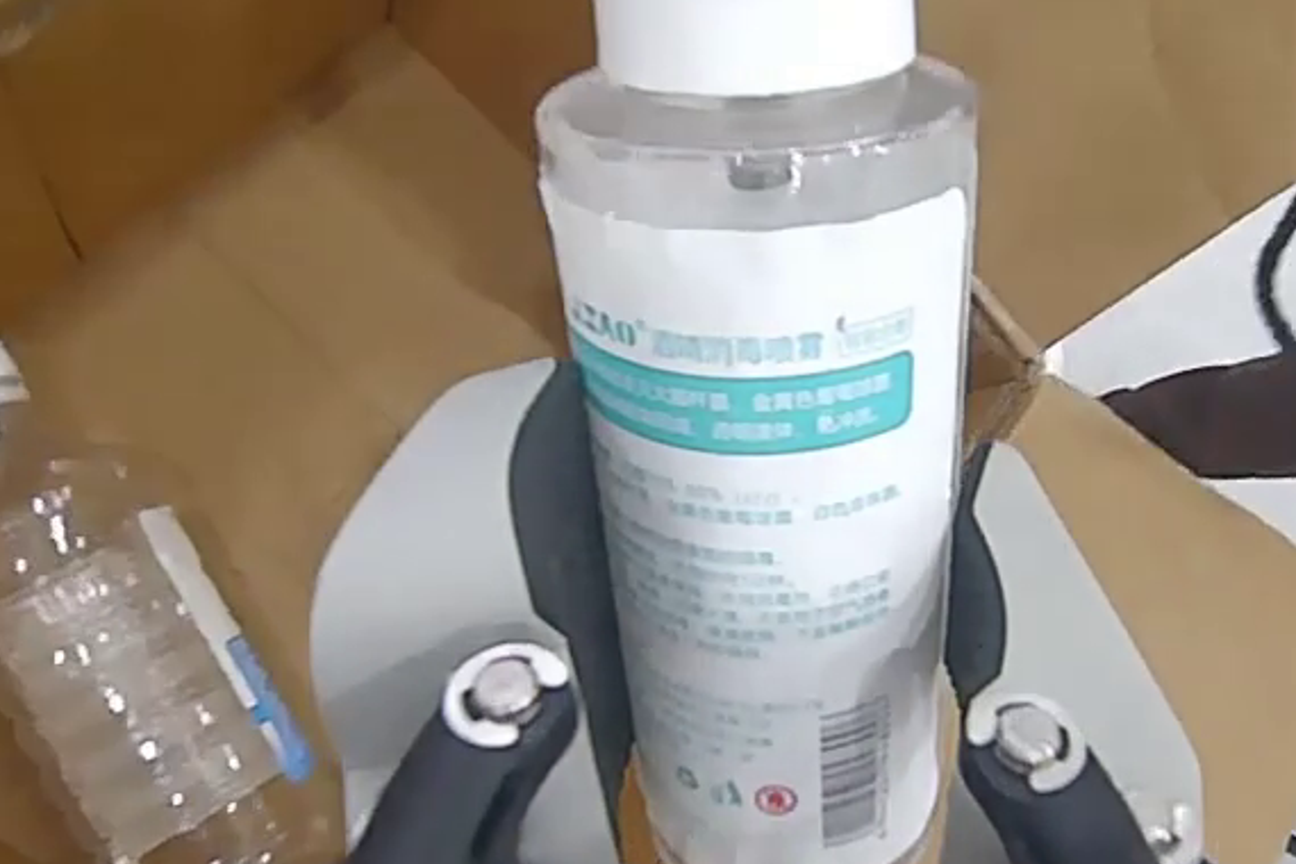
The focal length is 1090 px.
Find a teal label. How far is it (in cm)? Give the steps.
Position in the image: (853, 403)
Opposite edges: (587, 393), (910, 406)
Size in the image = √((910 - 587)² + (406 - 393)²) = 323 px
Actual size ≈ 3.1 cm
Depth = focal length · actual size / size in the image = 1090 · 3.1 / 323 = 10.5 cm
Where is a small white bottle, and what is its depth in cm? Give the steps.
Position in the image: (762, 169)
Opposite edges: (540, 136), (974, 113)
Size in the image = √((974 - 540)² + (136 - 113)²) = 435 px
Actual size ≈ 3.8 cm
Depth = focal length · actual size / size in the image = 1090 · 3.8 / 435 = 9.5 cm
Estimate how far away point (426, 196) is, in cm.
40.9
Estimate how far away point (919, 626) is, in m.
0.119
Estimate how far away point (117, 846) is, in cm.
30.5
